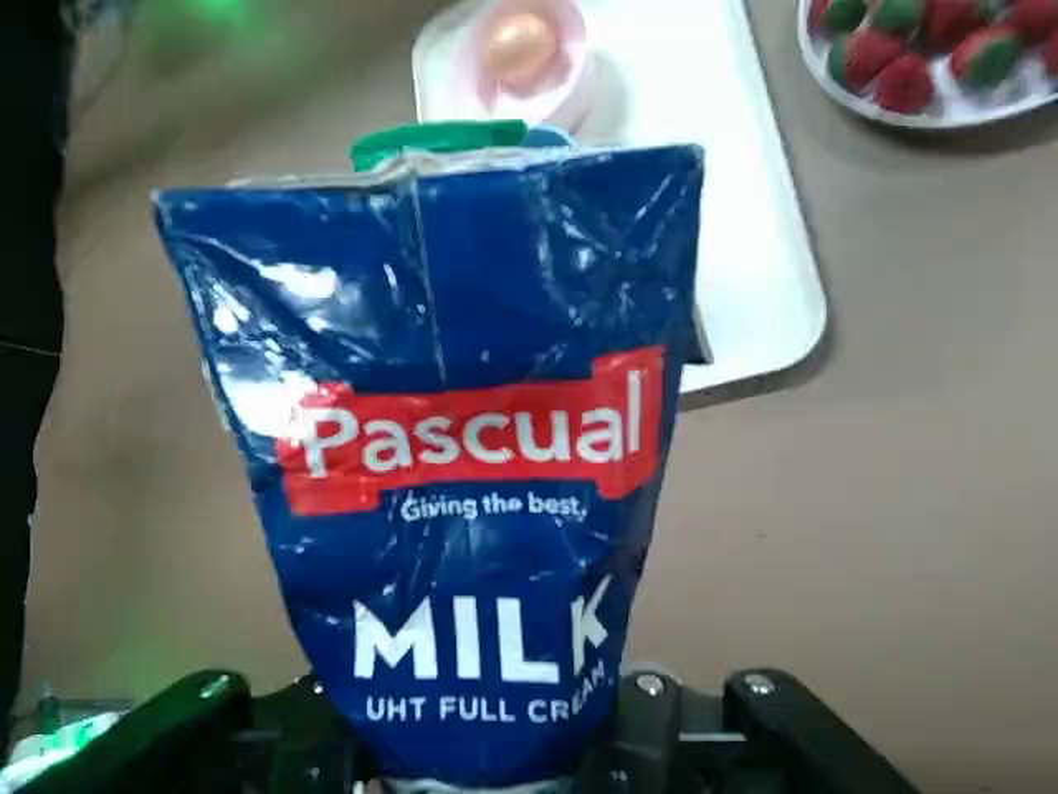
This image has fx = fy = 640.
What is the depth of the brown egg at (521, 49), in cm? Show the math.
True span ≈ 5.4 cm
Endpoints: (488, 33), (550, 64)
Span in pixels = √((550 − 488)² + (64 − 33)²) = 69 px
Distance = focal length × true span ÷ span in pixels = 640 × 5.4 ÷ 69 = 50.1 cm
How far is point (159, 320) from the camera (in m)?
0.685
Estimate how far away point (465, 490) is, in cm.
7.6
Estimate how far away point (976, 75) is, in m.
0.346
